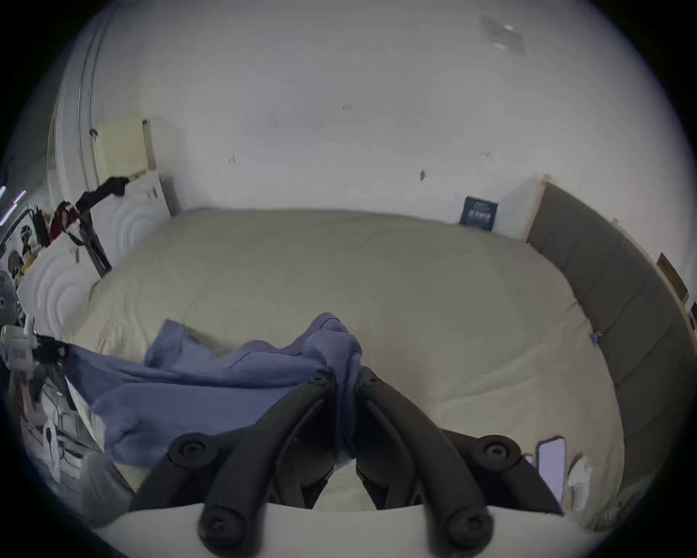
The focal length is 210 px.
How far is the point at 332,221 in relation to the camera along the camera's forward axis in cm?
85.4

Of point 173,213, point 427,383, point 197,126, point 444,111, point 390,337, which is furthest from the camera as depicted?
point 173,213

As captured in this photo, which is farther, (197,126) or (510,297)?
(197,126)

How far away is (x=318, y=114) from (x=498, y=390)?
1.125 meters

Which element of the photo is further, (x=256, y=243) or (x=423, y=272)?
(x=256, y=243)

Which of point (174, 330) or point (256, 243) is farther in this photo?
point (256, 243)

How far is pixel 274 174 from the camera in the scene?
937mm

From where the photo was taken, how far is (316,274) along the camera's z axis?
0.566 meters

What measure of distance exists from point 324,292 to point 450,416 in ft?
1.268

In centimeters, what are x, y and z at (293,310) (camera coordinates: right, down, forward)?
(-12.6, 7.2, 46.0)

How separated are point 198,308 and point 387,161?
2.947ft

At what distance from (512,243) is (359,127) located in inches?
34.84

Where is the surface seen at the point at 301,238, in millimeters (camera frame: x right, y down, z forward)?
(-168, -148, 725)

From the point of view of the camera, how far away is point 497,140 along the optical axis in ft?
2.014

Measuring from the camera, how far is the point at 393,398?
0.248 feet

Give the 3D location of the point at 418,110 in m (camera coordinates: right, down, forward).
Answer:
(0.290, -0.701, 0.637)

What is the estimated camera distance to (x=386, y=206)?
941mm

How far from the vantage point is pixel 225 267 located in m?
0.581

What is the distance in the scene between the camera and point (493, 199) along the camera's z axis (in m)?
0.786

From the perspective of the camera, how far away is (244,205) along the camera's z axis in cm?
107.8

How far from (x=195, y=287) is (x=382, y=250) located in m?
0.603

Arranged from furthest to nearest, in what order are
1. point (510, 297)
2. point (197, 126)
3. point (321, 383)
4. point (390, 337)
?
point (197, 126) > point (510, 297) > point (390, 337) > point (321, 383)

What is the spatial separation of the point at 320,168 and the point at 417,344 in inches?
33.97
